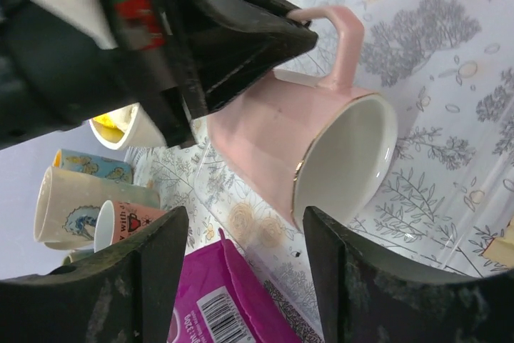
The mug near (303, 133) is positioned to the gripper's right.
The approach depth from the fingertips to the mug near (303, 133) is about 2.5 centimeters.
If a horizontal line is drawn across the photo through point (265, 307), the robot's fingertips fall above it.
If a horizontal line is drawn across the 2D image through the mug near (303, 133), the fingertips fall below it.
